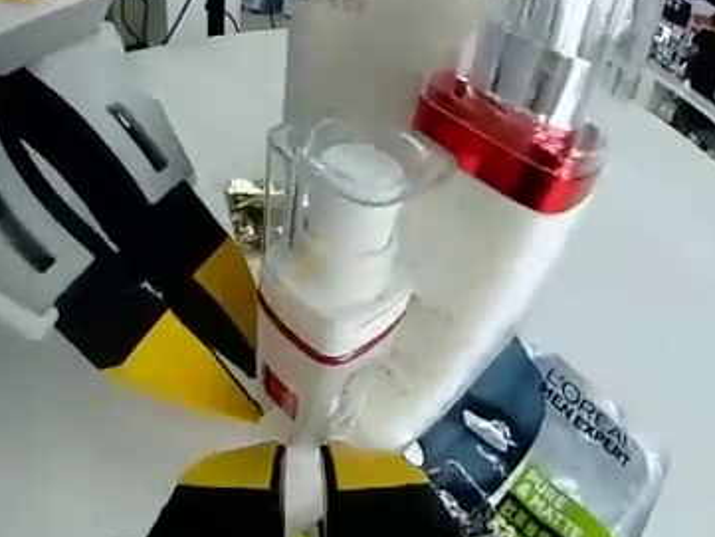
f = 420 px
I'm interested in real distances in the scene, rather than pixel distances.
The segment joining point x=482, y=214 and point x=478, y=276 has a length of 14mm.
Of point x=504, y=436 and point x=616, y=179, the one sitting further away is point x=616, y=179.
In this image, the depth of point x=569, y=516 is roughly 136mm.
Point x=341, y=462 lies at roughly 94mm from the camera.
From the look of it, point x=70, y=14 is 73mm from the camera.
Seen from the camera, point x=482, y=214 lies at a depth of 77mm.
